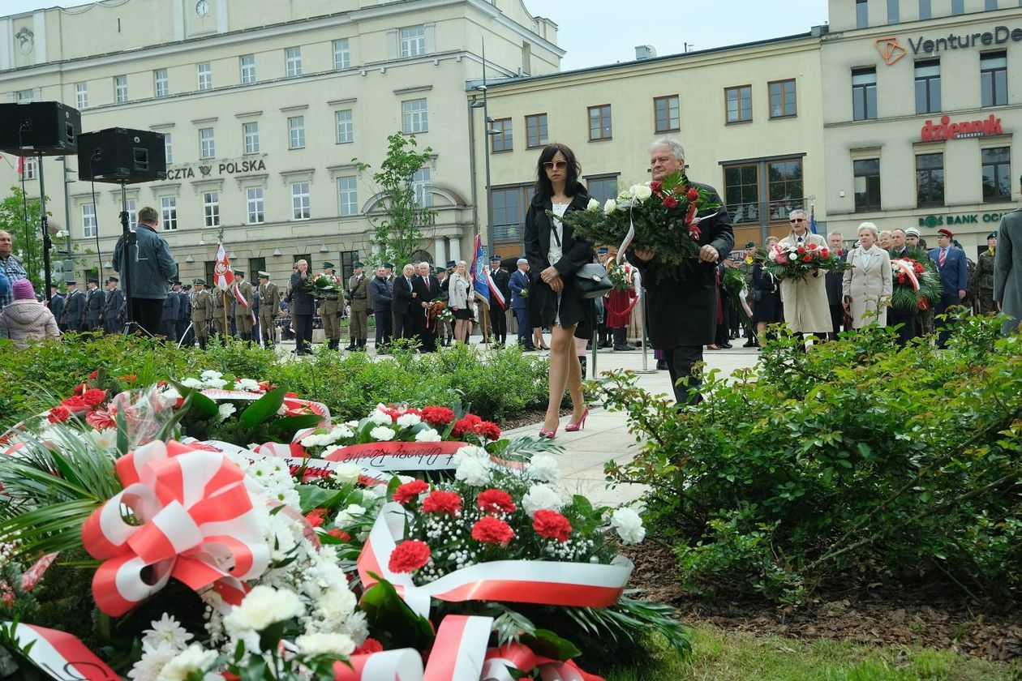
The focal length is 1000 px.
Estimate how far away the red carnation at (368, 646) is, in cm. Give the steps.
Endpoints: (353, 652), (382, 645)
Physical size ≈ 7.3 cm
Size in the image = √((382 − 353)² + (652 − 645)²) = 30 px
Distance = focal length × physical size ÷ size in the image = 1000 × 7.3 ÷ 30 = 243.3 cm
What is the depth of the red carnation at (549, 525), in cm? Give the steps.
Endpoints: (532, 525), (570, 525)
Physical size ≈ 10.7 cm
Size in the image = 570 − 532 = 38 px
Distance = focal length × physical size ÷ size in the image = 1000 × 10.7 ÷ 38 = 281.6 cm
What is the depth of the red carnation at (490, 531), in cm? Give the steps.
Endpoints: (472, 526), (514, 537)
Physical size ≈ 11.7 cm
Size in the image = √((514 − 472)² + (537 − 526)²) = 43 px
Distance = focal length × physical size ÷ size in the image = 1000 × 11.7 ÷ 43 = 272.1 cm
